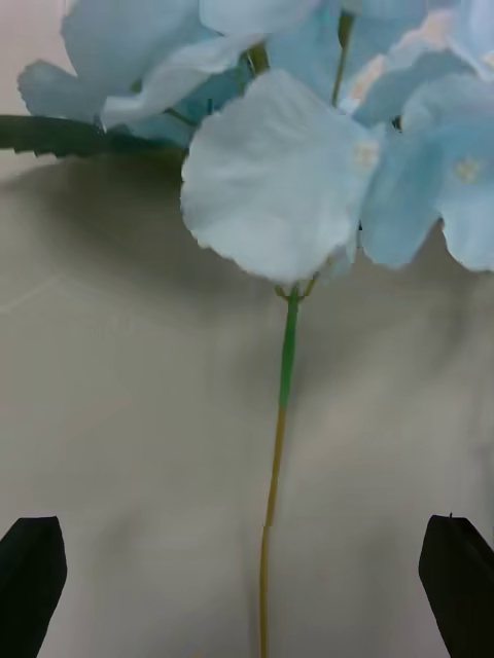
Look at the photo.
Question: Estimate the distance that separates pixel x=342, y=492 and pixel x=249, y=655. Measure in inches. Roughly is fine. Just the number.
Answer: 3

Question: What's the distance from my viewpoint to pixel x=249, y=655, in inches? Roughly is fine. Just the number.
Answer: 6

Question: What's the depth to pixel x=120, y=575, in inches? Roughly is fine. Just the number.
Answer: 6

Question: Which one is closer up, pixel x=21, y=263 or pixel x=338, y=325?
Answer: pixel x=21, y=263

Question: Has pixel x=342, y=492 got more than 5 inches of space between it and the camera?
Answer: yep

